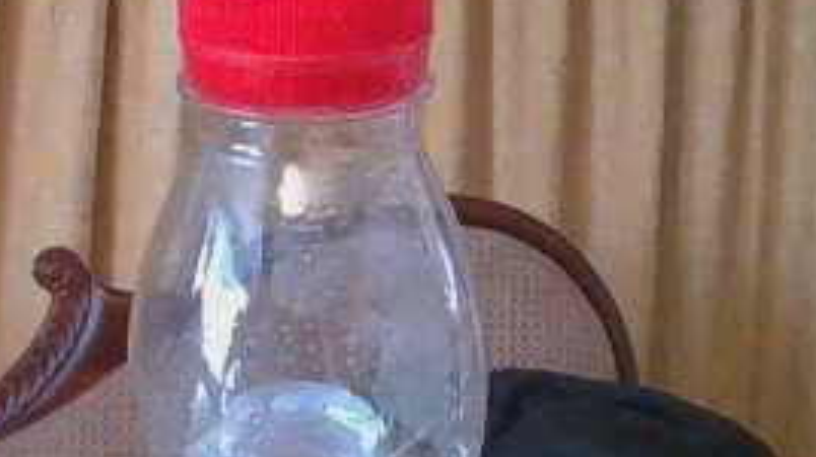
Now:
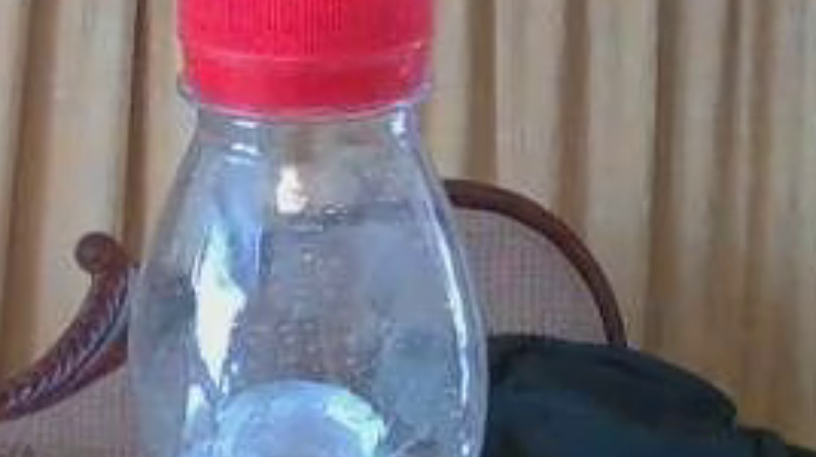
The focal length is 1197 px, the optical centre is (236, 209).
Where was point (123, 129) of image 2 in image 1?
[91, 134]
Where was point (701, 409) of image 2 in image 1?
out of view
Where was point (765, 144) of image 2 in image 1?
[779, 160]
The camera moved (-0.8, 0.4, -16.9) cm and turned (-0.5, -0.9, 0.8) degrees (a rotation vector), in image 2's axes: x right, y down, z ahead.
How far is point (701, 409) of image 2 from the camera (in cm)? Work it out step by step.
Match in image 1: out of view, so can't triangulate
Estimated depth ≈ 123.6 cm
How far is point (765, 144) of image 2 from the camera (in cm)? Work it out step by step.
Match in image 1: (779, 160)
Lens distortion: small
With the camera's turn undone = (779, 160) rotated by (0.5, 0.9, -0.8) degrees = (801, 141)
Shift in x = 801 - 765 = 36 px
Pixels from centre = 801 - 236 = 565 px
Depth = (focal length × move right - pixels from centre × move ahead) / shift = (1197 × (-0.8) - 565 × (-16.9)) / 36 = (-957.6 - (-9548.5)) / 36 = 8590.9 / 36 = 238.6 cm
